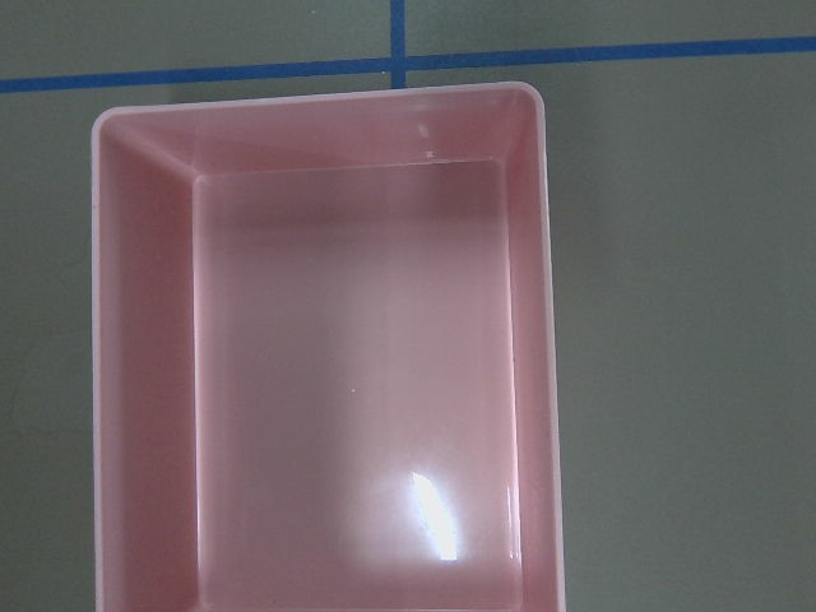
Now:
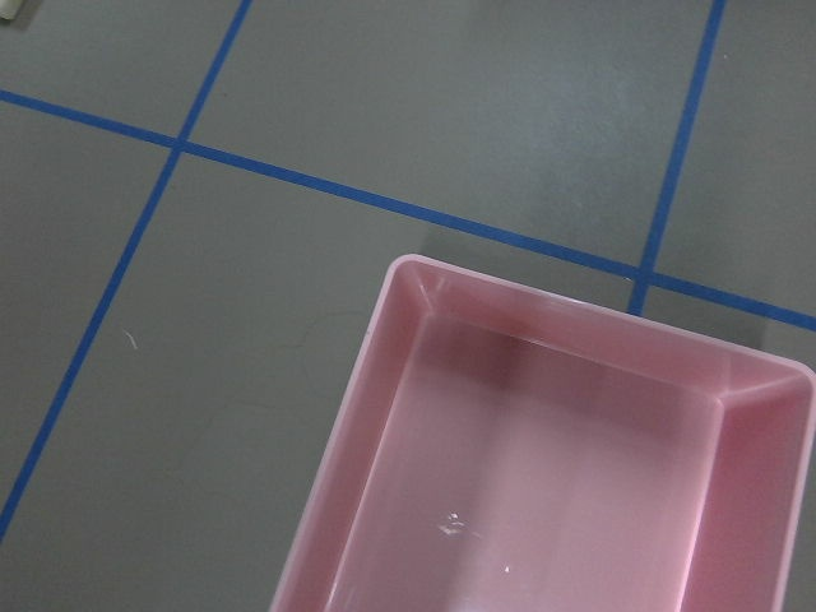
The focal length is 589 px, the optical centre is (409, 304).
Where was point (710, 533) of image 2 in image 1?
[519, 287]
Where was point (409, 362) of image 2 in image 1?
[198, 235]
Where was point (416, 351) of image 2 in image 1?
[200, 221]
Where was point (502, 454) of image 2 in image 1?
[317, 289]
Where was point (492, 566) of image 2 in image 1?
[340, 395]
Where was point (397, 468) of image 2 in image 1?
[222, 341]
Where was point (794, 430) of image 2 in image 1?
[537, 152]
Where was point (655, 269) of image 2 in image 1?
[407, 53]
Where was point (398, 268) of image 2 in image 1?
[102, 129]
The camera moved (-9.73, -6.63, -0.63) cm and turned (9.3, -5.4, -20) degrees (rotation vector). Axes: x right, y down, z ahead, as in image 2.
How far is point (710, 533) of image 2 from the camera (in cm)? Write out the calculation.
Same point in image 1: (519, 287)
Lens distortion: small
With the camera's turn undone = (519, 287) rotated by (-9.3, 5.4, 20) degrees = (561, 432)
Disparity in x = 561 − 710 = -149 px
Pixels from centre = 561 − 409 = 152 px
Depth = (focal length × move right − pixels from centre × move ahead) / disparity = (589 × (-9.73) − 152 × (-0.63)) / (-149) = (-5730.97 − (-95.76)) / (-149) = -5635.21 / (-149) = 37.8 cm
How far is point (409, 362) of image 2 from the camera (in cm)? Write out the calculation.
Same point in image 1: (198, 235)
Lens distortion: small
With the camera's turn undone = (198, 235) rotated by (-9.3, 5.4, 20) degrees = (279, 274)
Disparity in x = 279 − 409 = -130 px
Pixels from centre = 279 − 409 = -130 px
Depth = (focal length × move right − pixels from centre × move ahead) / disparity = (589 × (-9.73) − (-130) × (-0.63)) / (-130) = (-5730.97 − 81.9) / (-130) = -5812.87 / (-130) = 44.7 cm
